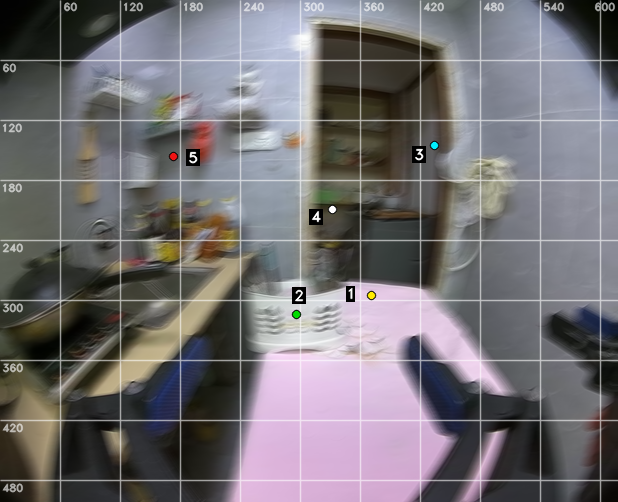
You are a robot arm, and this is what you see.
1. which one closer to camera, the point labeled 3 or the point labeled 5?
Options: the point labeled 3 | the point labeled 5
the point labeled 5
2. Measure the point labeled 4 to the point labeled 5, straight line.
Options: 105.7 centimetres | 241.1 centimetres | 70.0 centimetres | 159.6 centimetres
159.6 centimetres
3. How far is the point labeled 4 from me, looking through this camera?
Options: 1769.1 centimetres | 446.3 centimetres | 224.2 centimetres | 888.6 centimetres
224.2 centimetres
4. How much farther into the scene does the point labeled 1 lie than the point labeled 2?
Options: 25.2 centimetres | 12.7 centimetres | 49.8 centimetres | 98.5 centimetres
25.2 centimetres
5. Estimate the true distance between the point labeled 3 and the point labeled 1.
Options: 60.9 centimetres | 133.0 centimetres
133.0 centimetres
